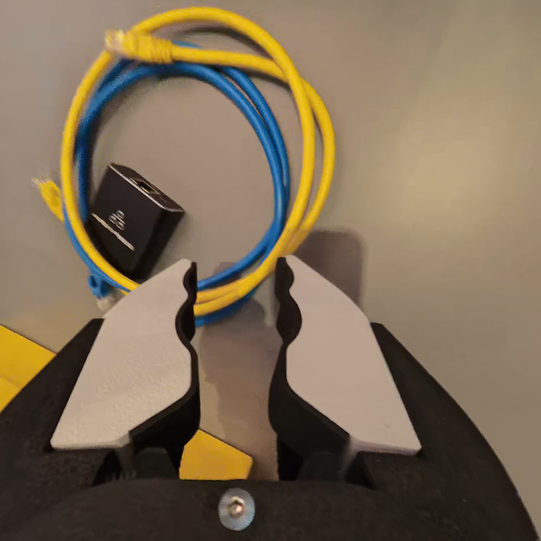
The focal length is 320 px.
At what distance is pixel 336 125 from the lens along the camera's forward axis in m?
0.175

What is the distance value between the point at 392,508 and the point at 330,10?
0.205 metres

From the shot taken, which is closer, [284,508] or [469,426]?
[284,508]

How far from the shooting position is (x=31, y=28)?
221 mm

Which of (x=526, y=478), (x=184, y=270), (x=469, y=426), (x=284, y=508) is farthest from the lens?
(x=526, y=478)

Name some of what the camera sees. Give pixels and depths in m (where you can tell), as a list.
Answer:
- small black switch [135,217]: 0.192 m
- yellow plug [136,45]: 0.175 m
- yellow ethernet cord [307,157]
- blue ethernet cord [272,149]

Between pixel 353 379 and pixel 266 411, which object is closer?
pixel 353 379

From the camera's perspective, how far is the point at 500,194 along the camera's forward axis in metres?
0.160

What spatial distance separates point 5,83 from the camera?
235 mm

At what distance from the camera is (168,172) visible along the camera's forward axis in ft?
0.676

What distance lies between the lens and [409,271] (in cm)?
17.5

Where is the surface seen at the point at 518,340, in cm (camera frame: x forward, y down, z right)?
(16.5, 3.4, 11.7)

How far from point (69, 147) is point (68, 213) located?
0.042 m

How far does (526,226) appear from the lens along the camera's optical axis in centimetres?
15.9

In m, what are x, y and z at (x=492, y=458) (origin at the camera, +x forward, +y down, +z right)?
(0.063, 0.036, 0.041)

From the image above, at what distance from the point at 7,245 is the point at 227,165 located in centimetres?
21.6

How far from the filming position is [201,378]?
22.0 centimetres

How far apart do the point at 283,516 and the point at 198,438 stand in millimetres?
193
